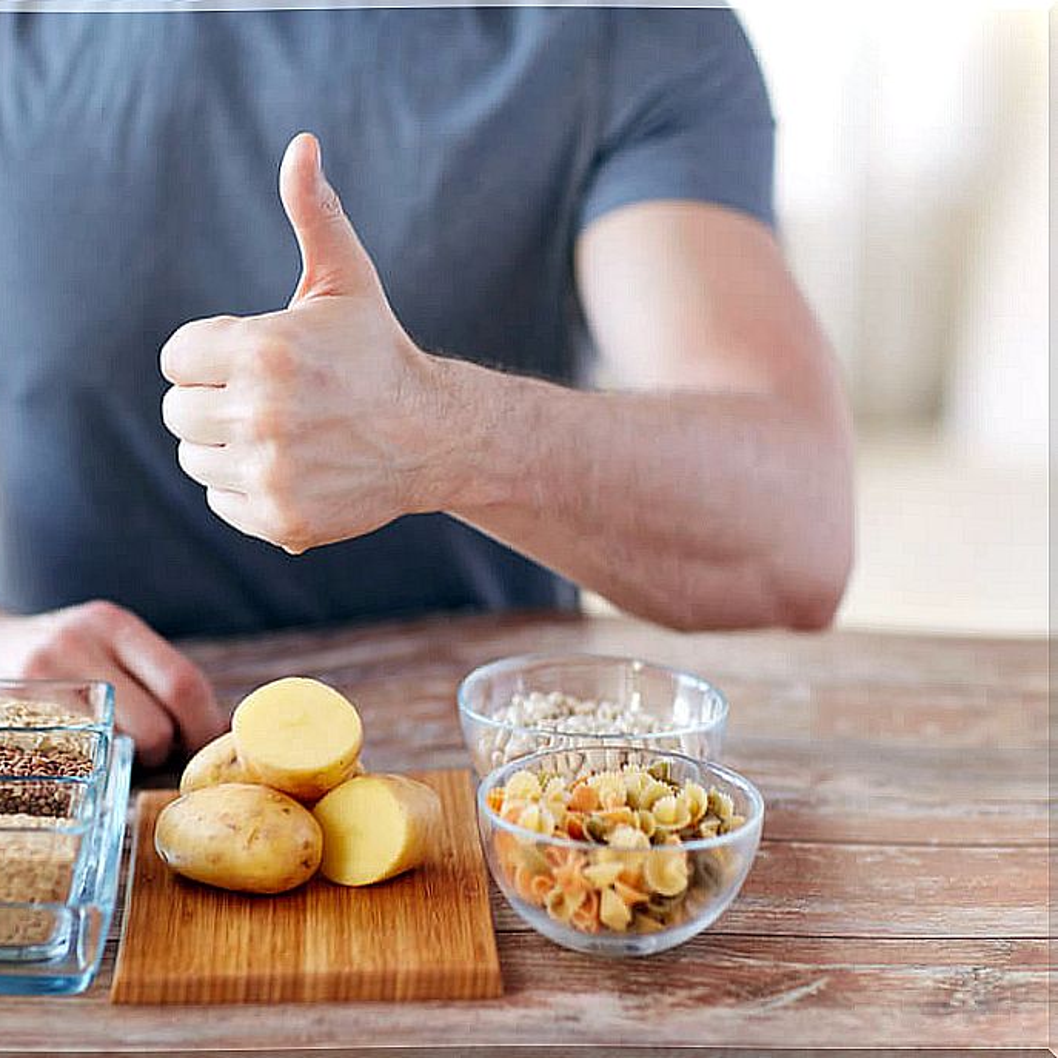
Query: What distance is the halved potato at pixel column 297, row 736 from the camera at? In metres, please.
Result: around 1.160 metres
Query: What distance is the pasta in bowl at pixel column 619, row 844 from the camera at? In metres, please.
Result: around 1.079 metres
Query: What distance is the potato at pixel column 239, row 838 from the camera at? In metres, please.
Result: around 1.120 metres
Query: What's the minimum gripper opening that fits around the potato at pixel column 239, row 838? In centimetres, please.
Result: around 4.8 centimetres
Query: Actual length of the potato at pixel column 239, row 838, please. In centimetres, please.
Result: around 7.5 centimetres
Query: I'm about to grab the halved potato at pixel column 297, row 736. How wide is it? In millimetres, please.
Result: around 53 millimetres
